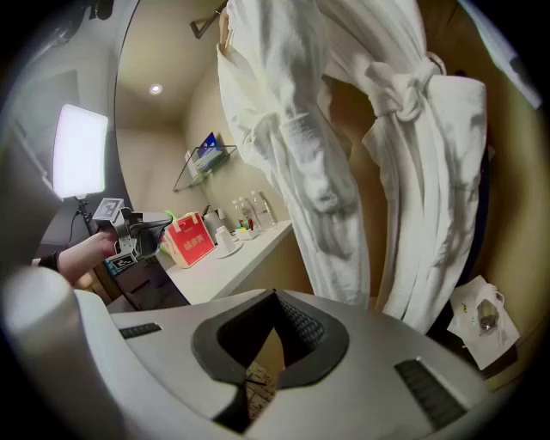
> What's the distance from my viewpoint to pixel 263,252?
A: 79.9 cm
B: 46.3 cm
B: 46.3 cm
> Which has the larger depth value, pixel 229,318 or pixel 199,171?
A: pixel 229,318
B: pixel 199,171
B: pixel 199,171
> Determine the distance from pixel 229,318 to pixel 215,197.
A: 51.3 cm
B: 104.5 cm
C: 25.2 cm
B: 104.5 cm
